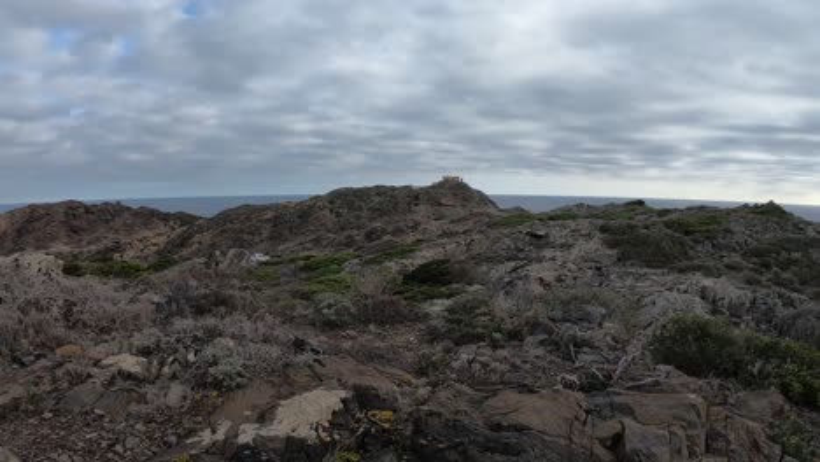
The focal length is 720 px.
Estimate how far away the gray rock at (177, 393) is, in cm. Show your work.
Edge pixels: (165, 394), (190, 394)
Physical span ~ 20.9 cm
Apparent span = 190 - 165 = 25 px
Distance = focal length * physical span / apparent span = 720 * 20.9 / 25 = 601.9 cm
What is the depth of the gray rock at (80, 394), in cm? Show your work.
Edge pixels: (60, 406), (105, 389)
Physical span ~ 38.9 cm
Apparent span = sqrt((105 - 60)**2 + (406 - 389)**2) = 48 px
Distance = focal length * physical span / apparent span = 720 * 38.9 / 48 = 583.5 cm
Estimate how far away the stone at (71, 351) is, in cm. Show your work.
Edge pixels: (55, 353), (83, 349)
Physical span ~ 27.5 cm
Apparent span = sqrt((83 - 55)**2 + (353 - 349)**2) = 28 px
Distance = focal length * physical span / apparent span = 720 * 27.5 / 28 = 707.1 cm
